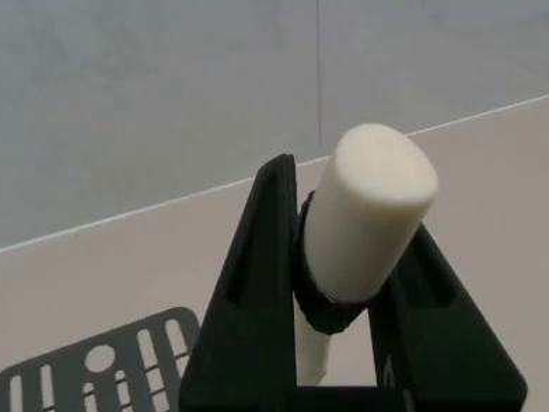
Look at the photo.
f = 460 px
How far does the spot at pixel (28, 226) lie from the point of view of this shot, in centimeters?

Estimated at 60.4 cm.

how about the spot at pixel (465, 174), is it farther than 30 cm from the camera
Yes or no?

Yes.

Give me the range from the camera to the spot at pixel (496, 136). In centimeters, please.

That's 69.7 cm.

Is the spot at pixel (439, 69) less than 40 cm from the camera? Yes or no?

No.

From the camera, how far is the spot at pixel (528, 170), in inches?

About 24.7 in.

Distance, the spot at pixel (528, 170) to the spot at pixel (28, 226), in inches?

approx 26.8 in

